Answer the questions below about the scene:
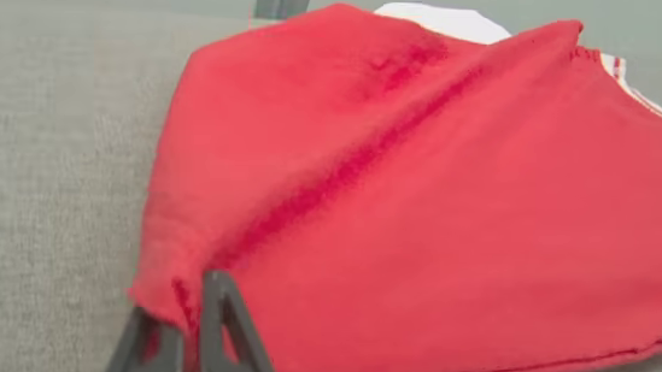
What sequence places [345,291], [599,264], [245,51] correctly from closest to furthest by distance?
1. [345,291]
2. [599,264]
3. [245,51]

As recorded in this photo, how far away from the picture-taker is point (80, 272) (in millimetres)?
187

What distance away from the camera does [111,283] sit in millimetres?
187

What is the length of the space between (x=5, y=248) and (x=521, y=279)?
0.617 ft

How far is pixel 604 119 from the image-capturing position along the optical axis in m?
0.41

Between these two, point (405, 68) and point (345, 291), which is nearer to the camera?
point (345, 291)

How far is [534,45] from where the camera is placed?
0.45 m

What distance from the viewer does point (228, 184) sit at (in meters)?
0.23

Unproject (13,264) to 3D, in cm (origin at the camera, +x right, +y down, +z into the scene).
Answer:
(-10.5, 2.5, 18.0)

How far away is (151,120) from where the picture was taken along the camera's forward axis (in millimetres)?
274

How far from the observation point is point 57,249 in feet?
0.63

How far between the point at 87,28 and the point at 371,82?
17.3 cm

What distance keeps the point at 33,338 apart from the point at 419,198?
0.17 metres

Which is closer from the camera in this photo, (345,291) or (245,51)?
(345,291)

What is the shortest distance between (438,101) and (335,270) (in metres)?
0.15

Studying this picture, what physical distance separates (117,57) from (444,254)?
206 millimetres

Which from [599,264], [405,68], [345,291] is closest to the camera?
[345,291]

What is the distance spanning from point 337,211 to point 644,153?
21.8 centimetres

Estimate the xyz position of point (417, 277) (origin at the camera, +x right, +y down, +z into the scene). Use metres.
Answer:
(0.031, 0.033, 0.224)

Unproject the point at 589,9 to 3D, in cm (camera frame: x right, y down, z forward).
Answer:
(35.7, -24.9, 98.3)

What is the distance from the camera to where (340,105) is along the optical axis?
1.033 ft

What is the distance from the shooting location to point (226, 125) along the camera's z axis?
0.860 feet
